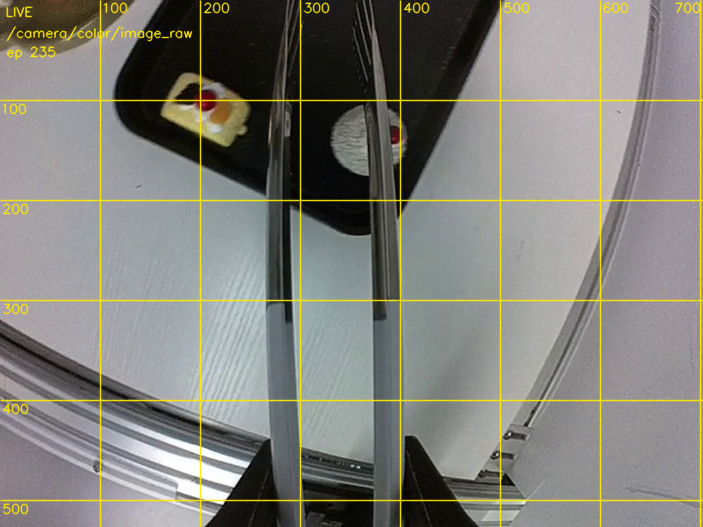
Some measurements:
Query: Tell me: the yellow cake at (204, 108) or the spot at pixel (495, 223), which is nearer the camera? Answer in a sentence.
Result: Between the spot at pixel (495, 223) and the yellow cake at (204, 108), the nearer to the camera turns out to be the yellow cake at (204, 108).
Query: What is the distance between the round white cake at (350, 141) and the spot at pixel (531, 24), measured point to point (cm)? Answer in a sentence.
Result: The distance of the round white cake at (350, 141) from the spot at pixel (531, 24) is about 22.8 centimeters.
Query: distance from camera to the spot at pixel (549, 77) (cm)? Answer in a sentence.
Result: The spot at pixel (549, 77) is at a depth of 29.5 centimeters.
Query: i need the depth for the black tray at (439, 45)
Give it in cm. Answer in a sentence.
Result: The depth at the black tray at (439, 45) is 27.6 centimeters.
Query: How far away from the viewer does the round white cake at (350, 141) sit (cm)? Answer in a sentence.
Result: The range from the camera to the round white cake at (350, 141) is 25.8 centimeters.
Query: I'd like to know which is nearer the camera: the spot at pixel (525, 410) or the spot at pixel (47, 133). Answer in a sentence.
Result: Out of the spot at pixel (525, 410) and the spot at pixel (47, 133), closest to the camera is the spot at pixel (47, 133).
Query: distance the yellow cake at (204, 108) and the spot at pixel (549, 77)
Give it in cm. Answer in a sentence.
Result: As the crow flies, the yellow cake at (204, 108) to the spot at pixel (549, 77) is 30.7 centimeters.
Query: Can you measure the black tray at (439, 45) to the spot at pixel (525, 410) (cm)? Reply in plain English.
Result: Straight-line distance, the black tray at (439, 45) to the spot at pixel (525, 410): 38.7 centimeters.
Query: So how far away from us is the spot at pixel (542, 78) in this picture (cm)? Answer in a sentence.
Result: Judging by eye, the spot at pixel (542, 78) is 29.4 centimeters from the camera.
